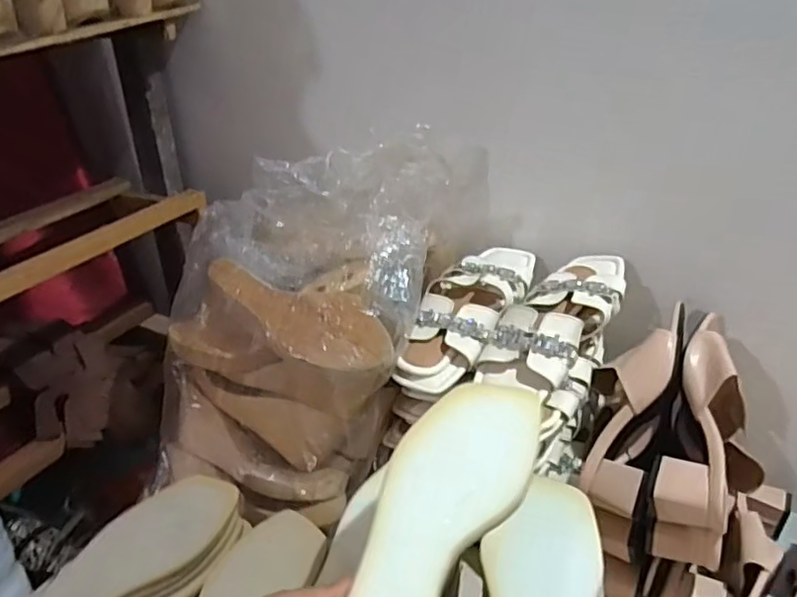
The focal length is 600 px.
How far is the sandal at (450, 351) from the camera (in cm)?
69.2
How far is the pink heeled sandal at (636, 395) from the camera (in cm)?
63.3
